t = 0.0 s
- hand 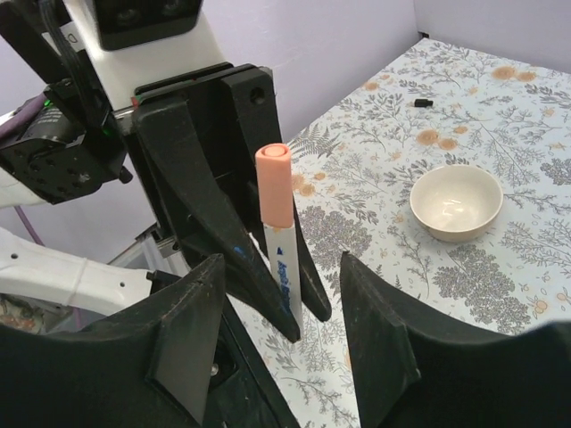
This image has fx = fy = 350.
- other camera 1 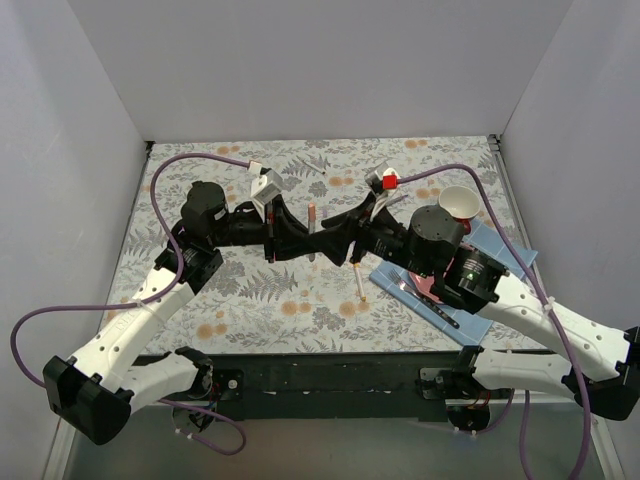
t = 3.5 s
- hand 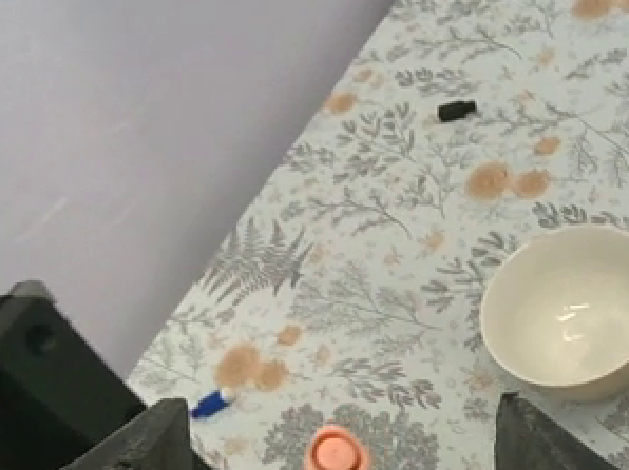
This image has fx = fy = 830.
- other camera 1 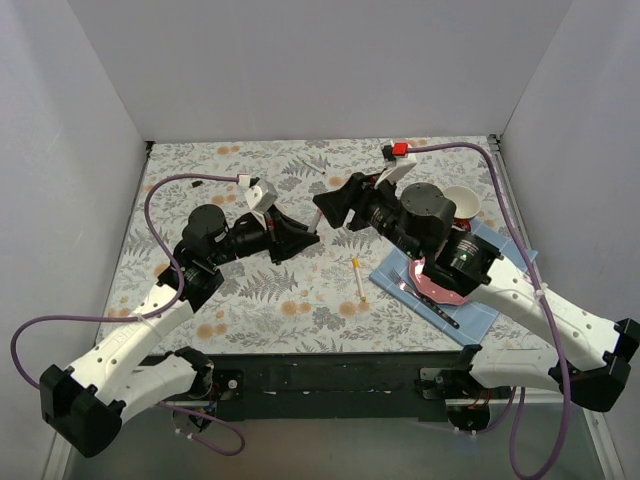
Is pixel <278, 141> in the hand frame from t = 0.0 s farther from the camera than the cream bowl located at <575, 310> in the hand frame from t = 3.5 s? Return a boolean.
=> False
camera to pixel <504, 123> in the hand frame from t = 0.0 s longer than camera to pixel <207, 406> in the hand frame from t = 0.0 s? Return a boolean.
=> True
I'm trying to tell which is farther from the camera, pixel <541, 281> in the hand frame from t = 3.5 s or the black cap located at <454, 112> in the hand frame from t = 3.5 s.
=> The black cap located at <454, 112> in the hand frame from t = 3.5 s.
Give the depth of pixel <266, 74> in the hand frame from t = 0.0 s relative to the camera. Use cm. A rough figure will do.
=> 16 cm.
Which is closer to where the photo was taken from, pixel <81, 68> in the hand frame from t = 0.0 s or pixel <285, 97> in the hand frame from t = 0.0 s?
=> Pixel <81, 68> in the hand frame from t = 0.0 s.
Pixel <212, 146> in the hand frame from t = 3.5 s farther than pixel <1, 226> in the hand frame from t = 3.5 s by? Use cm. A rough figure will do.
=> 13 cm.
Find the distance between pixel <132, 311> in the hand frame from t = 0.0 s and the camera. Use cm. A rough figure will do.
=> 9 cm.
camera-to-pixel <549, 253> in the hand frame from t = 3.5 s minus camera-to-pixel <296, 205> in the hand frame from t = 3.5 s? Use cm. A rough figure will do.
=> -26 cm.
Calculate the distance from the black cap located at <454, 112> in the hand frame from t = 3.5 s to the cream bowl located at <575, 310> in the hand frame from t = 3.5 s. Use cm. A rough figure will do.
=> 26 cm.
